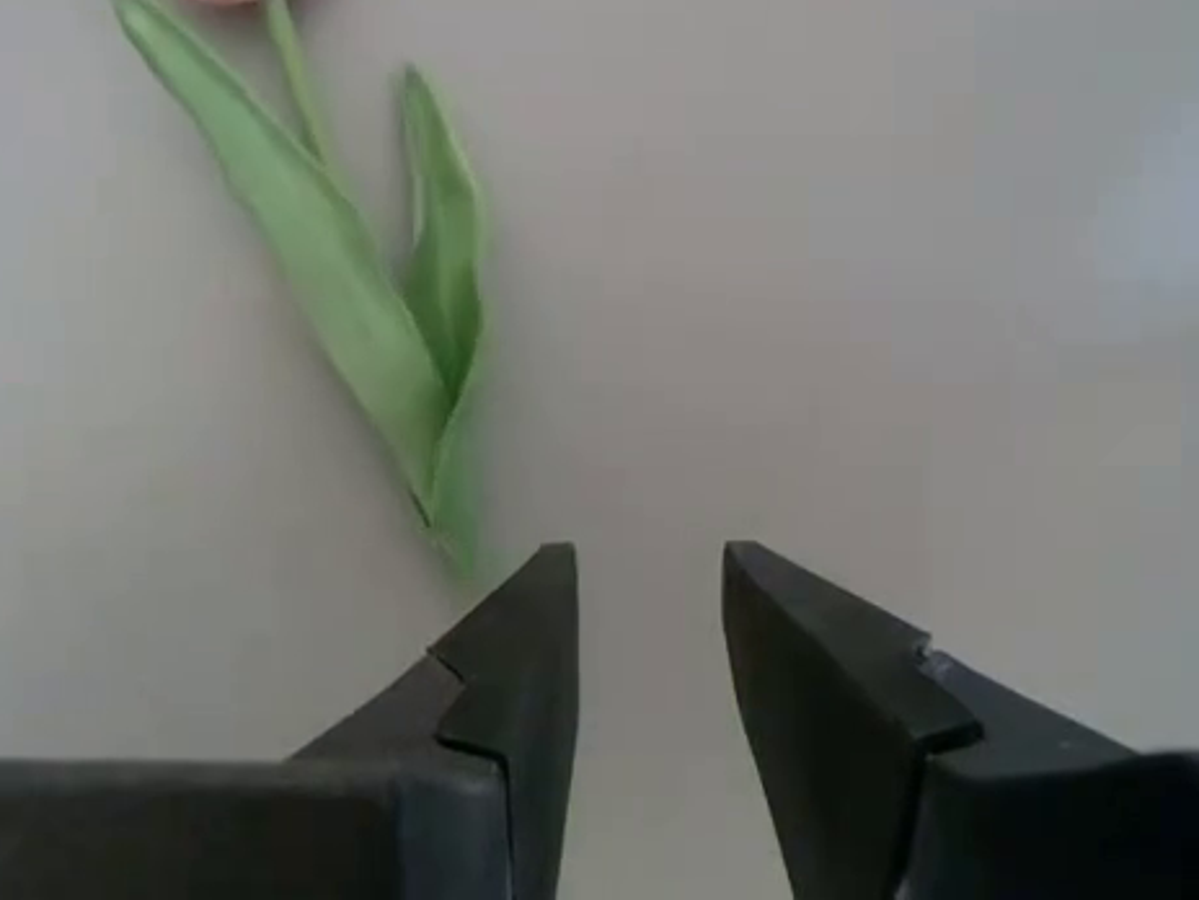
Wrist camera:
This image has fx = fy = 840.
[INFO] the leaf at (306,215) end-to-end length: 0.09 metres
